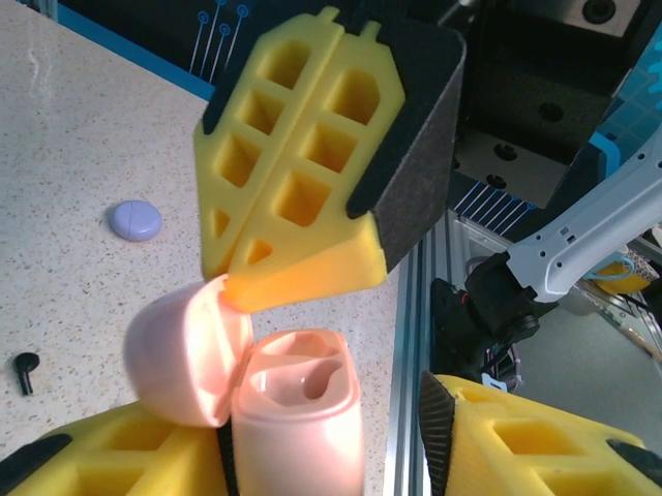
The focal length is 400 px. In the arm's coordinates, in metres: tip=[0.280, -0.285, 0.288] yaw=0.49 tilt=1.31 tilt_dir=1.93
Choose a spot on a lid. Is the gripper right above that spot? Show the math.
Lid: pixel (181, 357)
Going straight down, the gripper lands: below the image
Gap right in the image ≈ -0.036 m
Gap up in the image ≈ -0.010 m (measured parallel to the ground, though from here the point appears above the landing spot)
Image right, in the arm's axes = (cos(yaw), sin(yaw)) = (cos(0.49), sin(0.49)) = (0.882, 0.471)
Image up, in the arm's axes = (-sin(yaw), cos(yaw)) = (-0.471, 0.882)
Move = gap right * image right + gap up * image up = -0.036 * (0.882, 0.471) + (-0.010) * (-0.471, 0.882) = (-0.027, -0.026) m
Target = tip + move = (0.280, -0.285) + (-0.027, -0.026) = (0.253, -0.311) m
Distance to move = sqrt((-0.027)^2 + (-0.026)^2) = 0.037 m
Lined up (within 0.02 m)? 0.037 >= 0.02, so no
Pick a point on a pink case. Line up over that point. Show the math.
Pink case: pixel (300, 413)
Going straight down, the gripper lands: below the image
Gap right in the image ≈ -0.017 m
Gap up in the image ≈ -0.017 m (measured parallel to the ground, though from here the point appears above the landing spot)
Image right, in the arm's axes = (cos(yaw), sin(yaw)) = (cos(0.49), sin(0.49)) = (0.882, 0.471)
Image up, in the arm's axes = (-sin(yaw), cos(yaw)) = (-0.471, 0.882)
Move = gap right * image right + gap up * image up = -0.017 * (0.882, 0.471) + (-0.017) * (-0.471, 0.882) = (-0.007, -0.023) m
Target = tip + move = (0.280, -0.285) + (-0.007, -0.023) = (0.273, -0.308) m
Distance to move = sqrt((-0.007)^2 + (-0.023)^2) = 0.024 m
Already lined up (within 0.02 m)? 0.024 >= 0.02, so no
